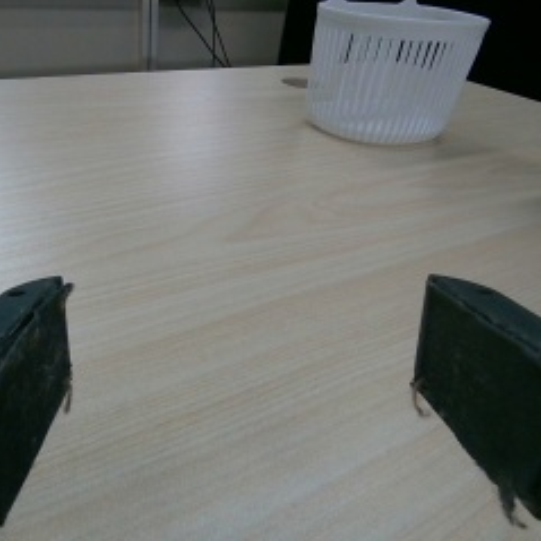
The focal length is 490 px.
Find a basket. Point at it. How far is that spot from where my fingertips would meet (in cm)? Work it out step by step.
Where the fingertips would meet: at (247, 302), depth ≈ 11.4 cm
Basket: at (392, 66), depth ≈ 38.4 cm
Ahead = object depth - fingertip depth = 38.4 - 11.4 = 27.0 cm
Right of the fingertips ≈ 13.7 cm
Down from the fingertips ≈ -16.7 cm
Total distance = √(ahead² + right² + down²) = √(27.0² + 13.7² + (-16.7)²) = 34.6 cm
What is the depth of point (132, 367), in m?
0.185
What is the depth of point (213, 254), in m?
0.255
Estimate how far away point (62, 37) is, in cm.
153.4
